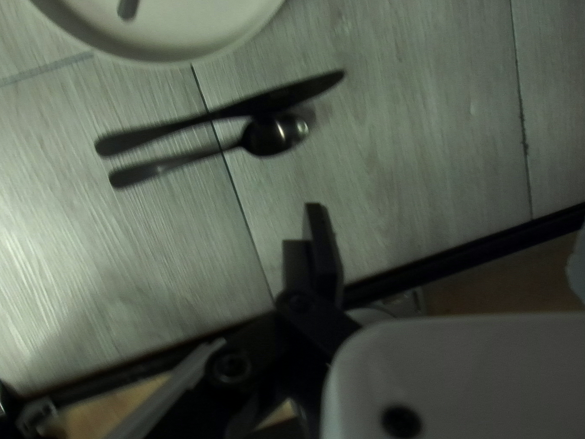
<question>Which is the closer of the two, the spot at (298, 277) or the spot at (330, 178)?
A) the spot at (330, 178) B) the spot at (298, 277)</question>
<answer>B</answer>
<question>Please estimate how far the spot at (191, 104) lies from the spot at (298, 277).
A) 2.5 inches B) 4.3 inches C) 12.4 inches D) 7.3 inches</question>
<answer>C</answer>
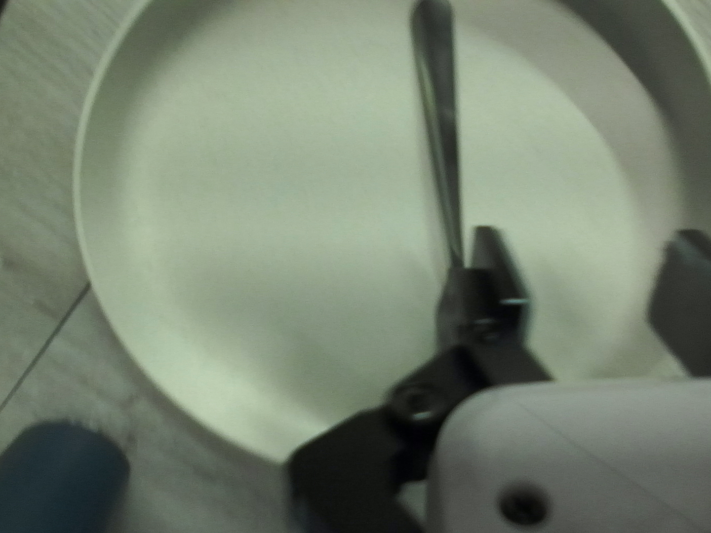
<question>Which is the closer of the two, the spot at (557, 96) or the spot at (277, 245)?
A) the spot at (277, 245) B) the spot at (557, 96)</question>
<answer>B</answer>
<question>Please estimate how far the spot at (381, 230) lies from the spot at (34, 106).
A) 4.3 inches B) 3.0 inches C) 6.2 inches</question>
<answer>C</answer>
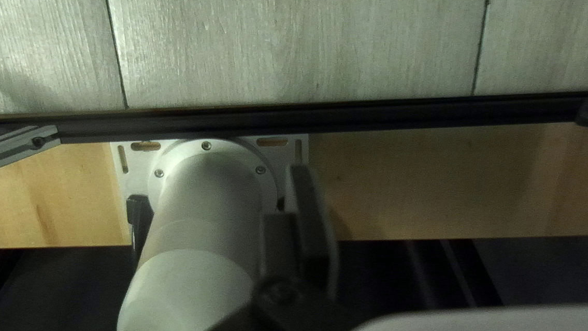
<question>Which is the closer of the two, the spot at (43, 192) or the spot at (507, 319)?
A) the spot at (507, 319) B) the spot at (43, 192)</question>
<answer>A</answer>
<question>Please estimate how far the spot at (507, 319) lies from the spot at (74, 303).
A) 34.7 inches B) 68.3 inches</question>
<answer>A</answer>
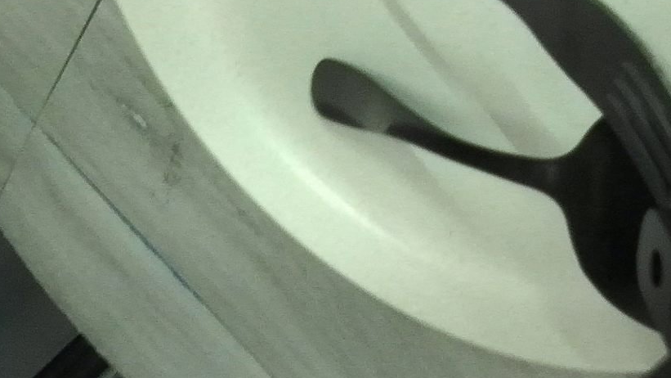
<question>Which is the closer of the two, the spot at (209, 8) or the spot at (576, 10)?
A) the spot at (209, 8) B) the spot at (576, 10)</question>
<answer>B</answer>
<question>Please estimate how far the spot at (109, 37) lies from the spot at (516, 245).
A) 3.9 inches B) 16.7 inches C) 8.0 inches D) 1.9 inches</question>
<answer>C</answer>
